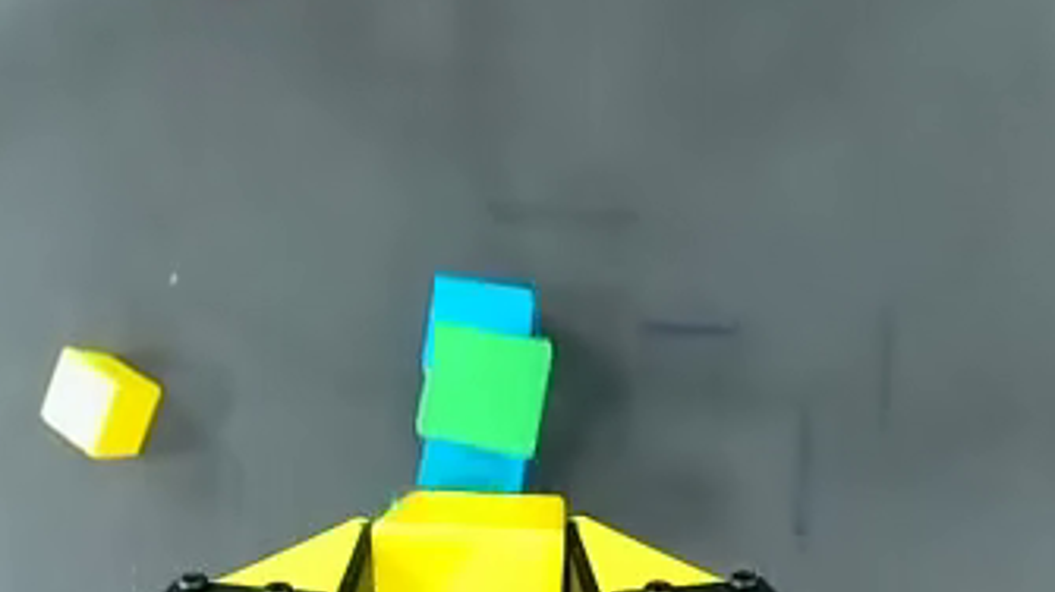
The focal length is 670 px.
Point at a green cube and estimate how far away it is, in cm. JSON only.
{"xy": [489, 379], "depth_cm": 16.6}
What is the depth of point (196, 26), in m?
0.266
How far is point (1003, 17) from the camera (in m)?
0.234
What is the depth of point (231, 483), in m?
0.225
